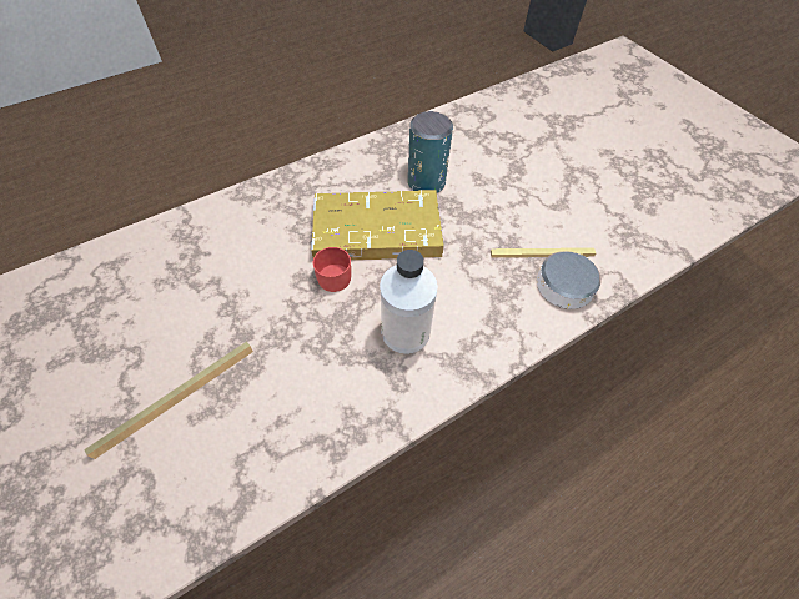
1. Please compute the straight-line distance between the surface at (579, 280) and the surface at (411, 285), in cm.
27.8
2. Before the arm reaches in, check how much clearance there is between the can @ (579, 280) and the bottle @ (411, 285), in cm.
17.4
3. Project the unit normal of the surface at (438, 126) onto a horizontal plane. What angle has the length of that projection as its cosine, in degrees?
89
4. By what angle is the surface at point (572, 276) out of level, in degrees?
0
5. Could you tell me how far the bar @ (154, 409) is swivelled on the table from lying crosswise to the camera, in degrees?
41
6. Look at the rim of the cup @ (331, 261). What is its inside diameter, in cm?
5.1
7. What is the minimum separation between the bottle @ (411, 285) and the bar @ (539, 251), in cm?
15.3
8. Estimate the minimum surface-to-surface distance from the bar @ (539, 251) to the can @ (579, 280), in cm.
1.3
